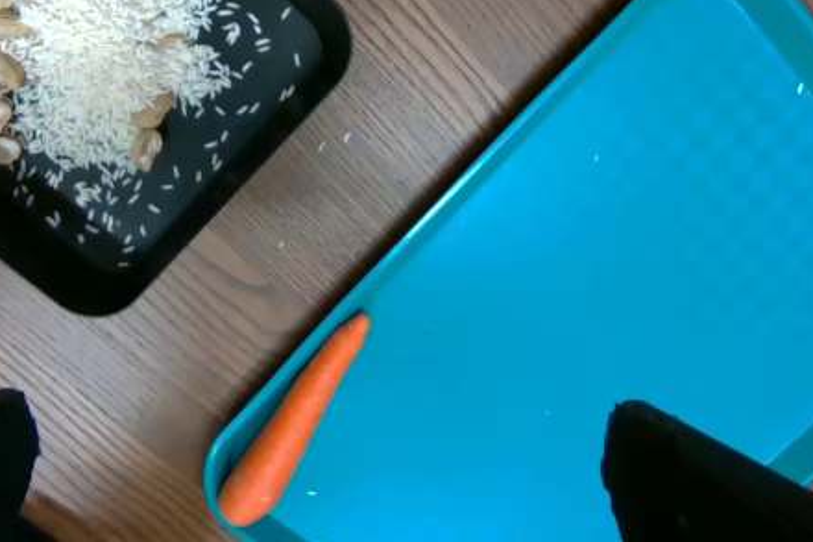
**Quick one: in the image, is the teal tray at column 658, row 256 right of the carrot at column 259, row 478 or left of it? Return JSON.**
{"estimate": "right"}

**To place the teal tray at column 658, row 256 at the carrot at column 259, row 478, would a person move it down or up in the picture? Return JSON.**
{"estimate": "down"}

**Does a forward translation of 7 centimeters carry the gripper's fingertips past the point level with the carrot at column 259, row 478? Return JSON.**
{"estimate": false}

